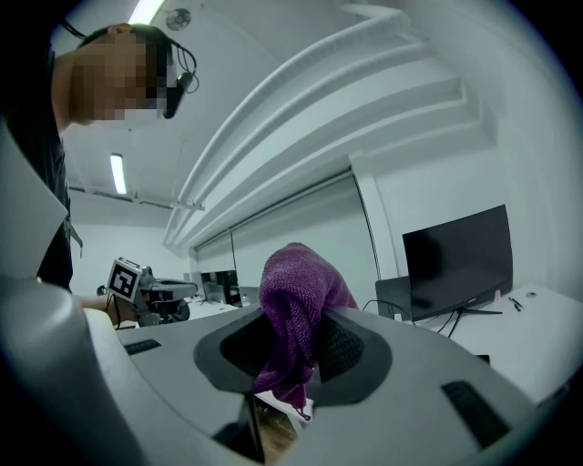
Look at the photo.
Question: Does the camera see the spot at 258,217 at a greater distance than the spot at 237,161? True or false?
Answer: True.

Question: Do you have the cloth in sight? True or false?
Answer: True.

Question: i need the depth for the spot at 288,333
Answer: 3.1 in.

